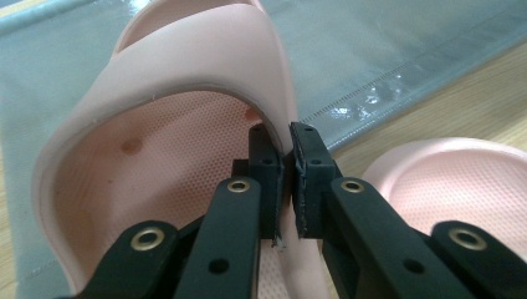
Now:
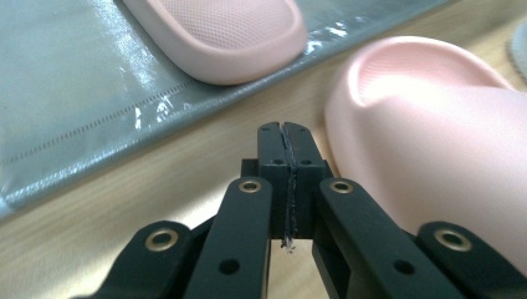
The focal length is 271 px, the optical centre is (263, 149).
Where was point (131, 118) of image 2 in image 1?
hidden
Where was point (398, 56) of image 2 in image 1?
[443, 163]
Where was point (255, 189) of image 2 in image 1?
on the gripper
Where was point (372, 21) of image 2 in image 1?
[410, 84]
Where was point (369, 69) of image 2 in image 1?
[407, 182]
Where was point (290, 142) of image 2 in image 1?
on the gripper
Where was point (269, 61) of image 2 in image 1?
hidden
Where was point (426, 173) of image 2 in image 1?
out of view
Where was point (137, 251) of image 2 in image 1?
on the gripper
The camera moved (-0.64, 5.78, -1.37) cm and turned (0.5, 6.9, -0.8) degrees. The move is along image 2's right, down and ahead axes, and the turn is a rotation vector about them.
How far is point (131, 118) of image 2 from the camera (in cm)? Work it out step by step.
Same point in image 1: hidden, so can't triangulate
Depth by eye ~ 15.6 cm
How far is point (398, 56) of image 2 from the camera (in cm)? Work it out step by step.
Same point in image 1: (443, 163)
Lens distortion: small
Corrected for the turn = (443, 163) rotated by (-0.5, -6.9, 0.8) degrees = (399, 166)
Shift in y = 166 - 56 = 110 px
Pixels from centre = 166 - 149 = 17 px
Depth = (focal length * move down - pixels from centre * move ahead) / shift = (271 * 5.78 - 17 * (-1.37)) / 110 = (1566.38 - (-23.29)) / 110 = 1589.67 / 110 = 14.5 cm
